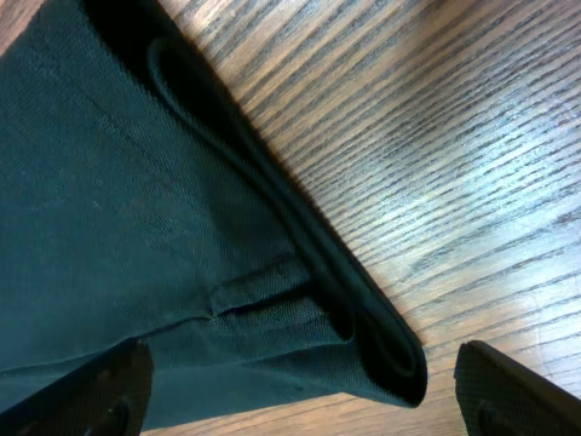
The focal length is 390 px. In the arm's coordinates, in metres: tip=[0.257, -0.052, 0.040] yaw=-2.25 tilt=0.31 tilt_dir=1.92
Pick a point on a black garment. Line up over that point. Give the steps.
Black garment: at (119, 223)
Where the gripper would land: (326, 229)
Error right in the picture ≈ -0.076 m
Error up in the picture ≈ -0.005 m
Picture right, in the arm's axes = (cos(yaw), sin(yaw)) = (cos(-2.25), sin(-2.25)) = (-0.628, -0.778)
Picture up, in the arm's axes = (-sin(yaw), cos(yaw)) = (0.778, -0.628)
Move = error right × picture right + error up × picture up = -0.076 × (-0.628, -0.778) + (-0.005) × (0.778, -0.628) = (0.044, 0.062) m
Target = tip + move = (0.257, -0.052) + (0.044, 0.062) = (0.301, 0.010) m
Length of the move = √(0.044² + 0.062²) = 0.076 m
Already lined up (within 0.02 m)? 0.076 ≥ 0.02, so no
